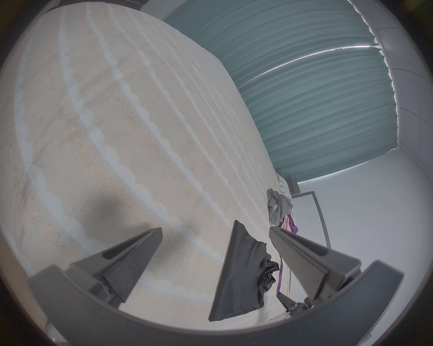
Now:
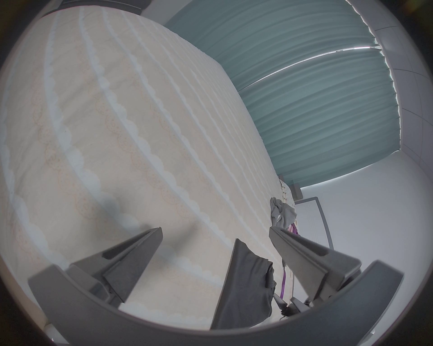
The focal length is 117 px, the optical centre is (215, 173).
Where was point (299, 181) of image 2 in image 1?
[296, 176]
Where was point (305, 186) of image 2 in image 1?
[301, 180]
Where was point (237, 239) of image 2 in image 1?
[236, 220]
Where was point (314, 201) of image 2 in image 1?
[310, 196]
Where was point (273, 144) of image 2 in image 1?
[271, 139]
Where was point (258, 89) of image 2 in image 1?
[256, 85]
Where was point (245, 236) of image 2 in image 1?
[243, 219]
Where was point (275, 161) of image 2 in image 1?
[273, 156]
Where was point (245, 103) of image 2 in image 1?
[244, 98]
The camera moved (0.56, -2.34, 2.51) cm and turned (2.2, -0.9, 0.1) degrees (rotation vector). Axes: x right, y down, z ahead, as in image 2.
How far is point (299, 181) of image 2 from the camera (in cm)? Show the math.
Match in image 1: (296, 176)
Lens distortion: too large to triangulate
Estimated depth ≈ 165.5 cm
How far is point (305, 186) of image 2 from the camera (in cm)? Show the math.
Match in image 1: (301, 180)
Lens distortion: too large to triangulate
Estimated depth ≈ 162.6 cm
